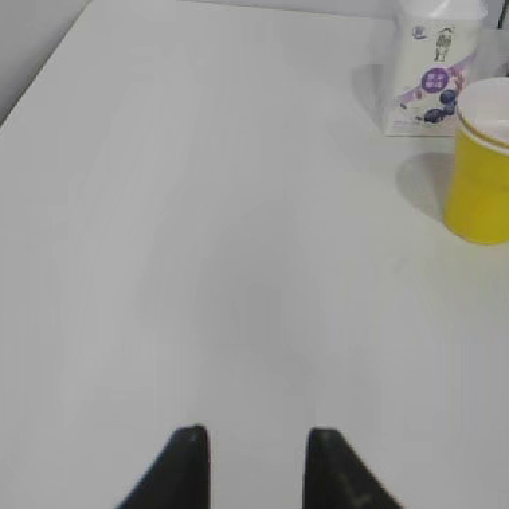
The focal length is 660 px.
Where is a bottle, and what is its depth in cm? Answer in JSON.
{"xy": [435, 43], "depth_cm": 45.1}
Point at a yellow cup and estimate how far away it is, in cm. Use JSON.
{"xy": [498, 177], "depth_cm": 38.3}
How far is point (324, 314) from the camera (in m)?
0.383
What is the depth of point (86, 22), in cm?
62.1
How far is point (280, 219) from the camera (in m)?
0.440
